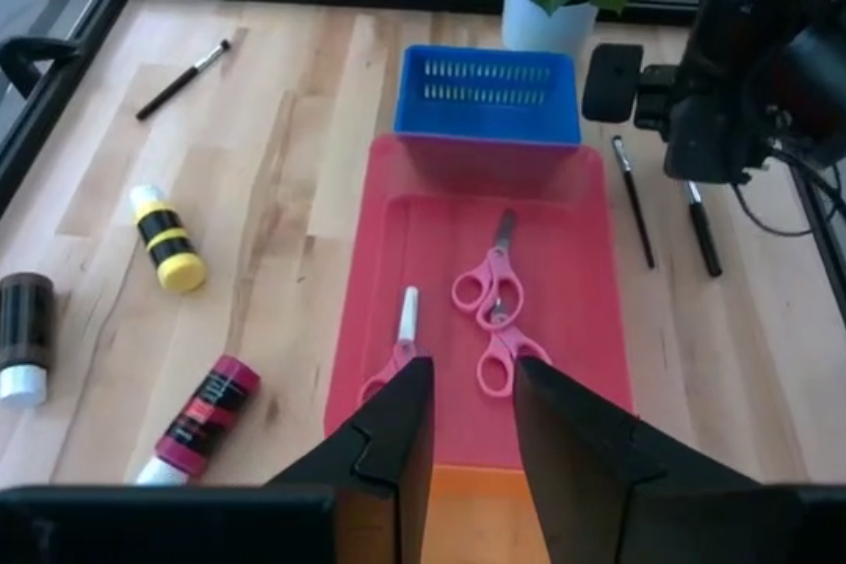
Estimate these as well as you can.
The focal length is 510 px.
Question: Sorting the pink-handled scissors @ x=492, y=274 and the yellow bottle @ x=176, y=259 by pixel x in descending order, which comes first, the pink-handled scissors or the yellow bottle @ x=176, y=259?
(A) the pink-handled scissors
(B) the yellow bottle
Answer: A

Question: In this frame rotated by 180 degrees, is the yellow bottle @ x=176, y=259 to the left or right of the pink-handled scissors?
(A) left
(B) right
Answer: B

